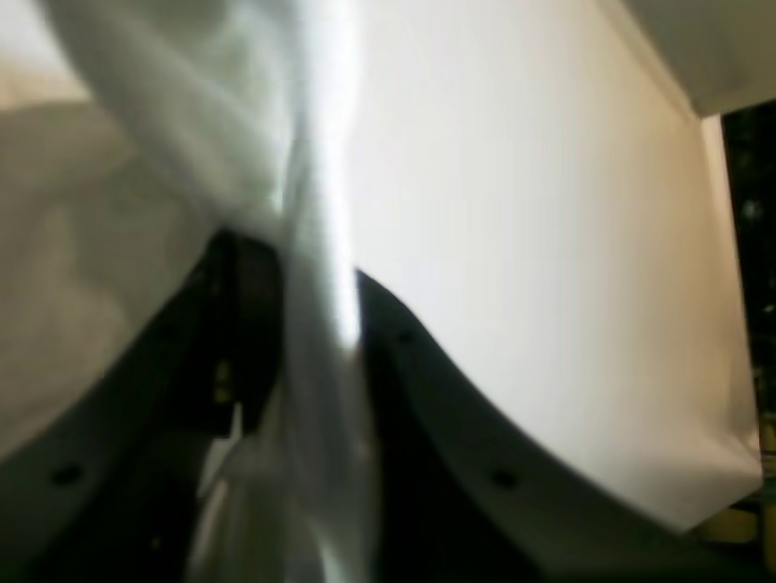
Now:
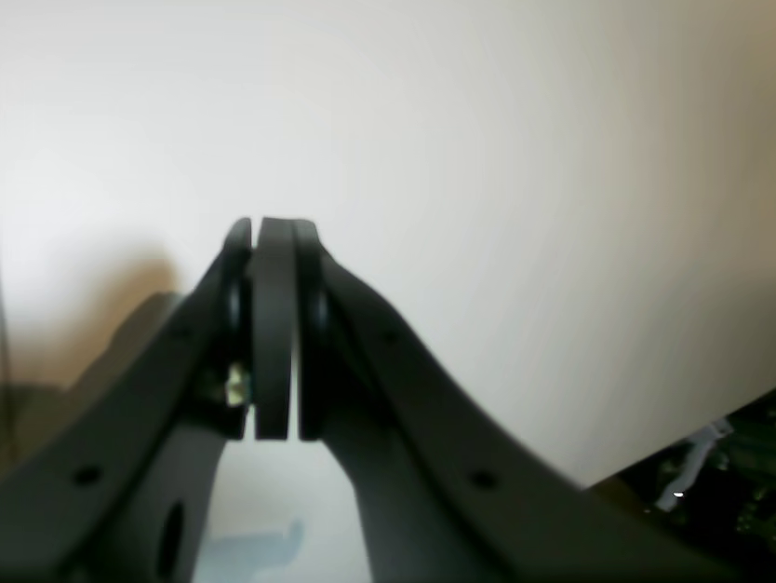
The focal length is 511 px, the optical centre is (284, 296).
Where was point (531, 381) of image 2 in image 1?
hidden
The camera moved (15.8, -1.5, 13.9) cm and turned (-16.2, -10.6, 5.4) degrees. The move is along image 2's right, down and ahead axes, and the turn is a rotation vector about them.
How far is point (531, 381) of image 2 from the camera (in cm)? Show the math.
In image 1: hidden, so can't triangulate
Estimated depth ~ 27.9 cm
